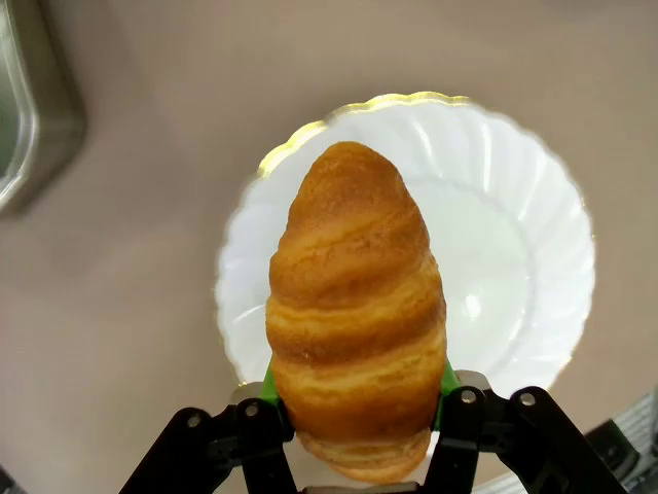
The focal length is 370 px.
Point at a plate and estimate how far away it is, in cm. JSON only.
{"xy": [499, 200], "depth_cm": 18.1}
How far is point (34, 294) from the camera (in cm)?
22.0
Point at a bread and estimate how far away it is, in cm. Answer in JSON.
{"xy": [357, 306], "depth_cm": 9.9}
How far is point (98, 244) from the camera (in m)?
0.206
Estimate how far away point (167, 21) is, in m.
0.161
